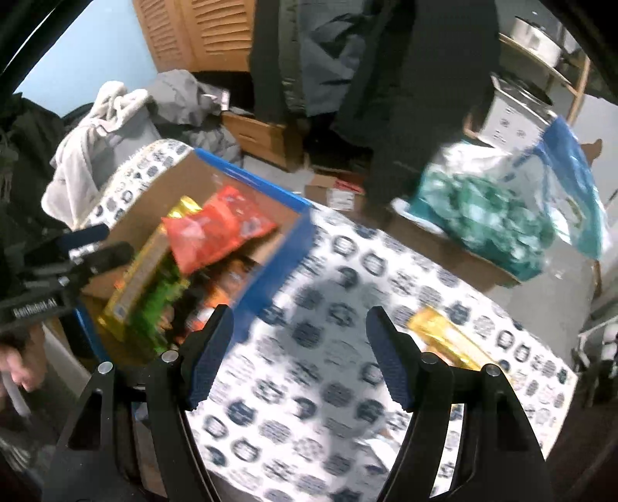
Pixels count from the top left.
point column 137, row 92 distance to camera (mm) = 418
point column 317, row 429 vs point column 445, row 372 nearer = point column 445, row 372
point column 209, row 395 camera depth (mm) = 253
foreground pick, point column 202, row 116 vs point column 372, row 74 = point column 372, row 74
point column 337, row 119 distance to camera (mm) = 498
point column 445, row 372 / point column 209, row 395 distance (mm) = 294
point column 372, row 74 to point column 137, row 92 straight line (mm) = 584
